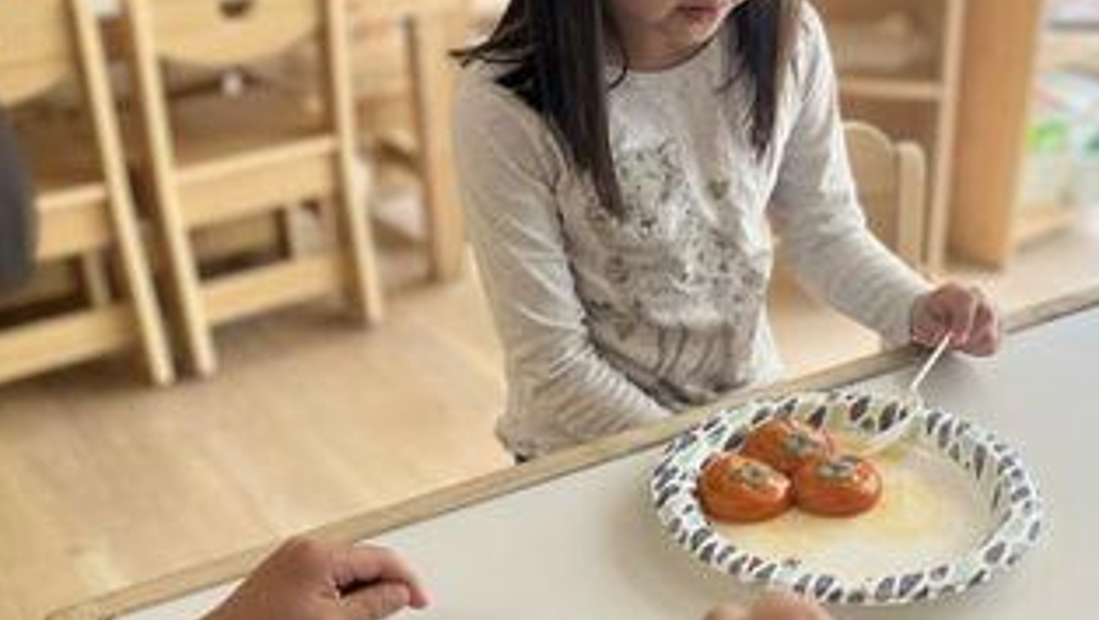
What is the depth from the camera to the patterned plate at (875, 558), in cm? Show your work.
Edges: (656, 516), (1040, 491)
Real span parallel to the image plane ≈ 22.5 cm
Span in pixels = √((1040 - 656)² + (516 - 491)²) = 385 px
Focal length ≈ 1460 px
Distance from the camera = focal length × real span / span in pixels = 1460 × 22.5 / 385 = 85.3 cm
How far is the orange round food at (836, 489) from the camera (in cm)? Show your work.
Edges: (791, 485), (882, 485)
Real span parallel to the image plane ≈ 5.4 cm
Span in pixels = 882 - 791 = 91 px
Distance from the camera = focal length × real span / span in pixels = 1460 × 5.4 / 91 = 86.6 cm
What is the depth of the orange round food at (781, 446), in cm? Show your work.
Edges: (739, 450), (836, 444)
Real span parallel to the image plane ≈ 6.0 cm
Span in pixels = √((836 - 739)² + (450 - 444)²) = 97 px
Distance from the camera = focal length × real span / span in pixels = 1460 × 6.0 / 97 = 90.3 cm
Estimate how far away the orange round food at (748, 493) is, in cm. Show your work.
Edges: (696, 488), (790, 488)
Real span parallel to the image plane ≈ 5.5 cm
Span in pixels = 790 - 696 = 94 px
Distance from the camera = focal length × real span / span in pixels = 1460 × 5.5 / 94 = 85.4 cm
